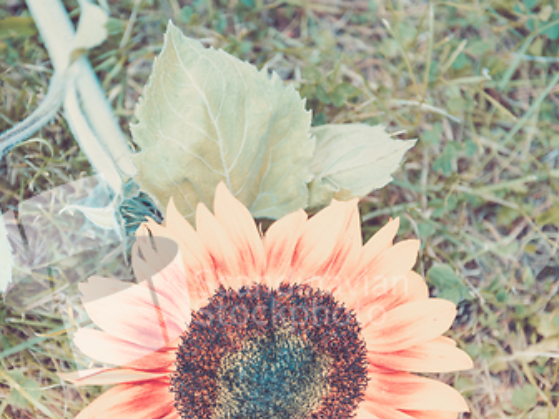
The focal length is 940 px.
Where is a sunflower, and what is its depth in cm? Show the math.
Pixel: (272, 364)
Endpoints: (75, 338), (461, 398)
Apparent size = √((461 − 75)² + (398 − 338)²) = 391 px
Physical size ≈ 12.7 cm
Distance = focal length × physical size / apparent size = 940 × 12.7 / 391 = 30.5 cm
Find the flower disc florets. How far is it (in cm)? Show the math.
Pixel: (270, 368)
Endpoints: (172, 384), (365, 351)
Apparent size = √((365 − 172)² + (384 − 351)²) = 196 px
Physical size ≈ 6.2 cm
Distance = focal length × physical size / apparent size = 940 × 6.2 / 196 = 29.7 cm
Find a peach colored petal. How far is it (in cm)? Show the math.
Pixel: (425, 358)
Endpoints: (368, 359), (471, 358)
Apparent size = √((471 − 368)² + (359 − 358)²) = 103 px
Physical size ≈ 3.4 cm
Distance = focal length × physical size / apparent size = 940 × 3.4 / 103 = 31.0 cm
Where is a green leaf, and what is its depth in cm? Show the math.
Pixel: (220, 132)
Endpoints: (148, 82), (306, 192)
Apparent size = √((306 − 148)² + (192 − 82)²) = 193 px
Physical size ≈ 6.3 cm
Distance = focal length × physical size / apparent size = 940 × 6.3 / 193 = 30.7 cm
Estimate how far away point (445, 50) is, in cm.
38.8
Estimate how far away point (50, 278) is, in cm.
37.4
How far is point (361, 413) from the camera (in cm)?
31.3
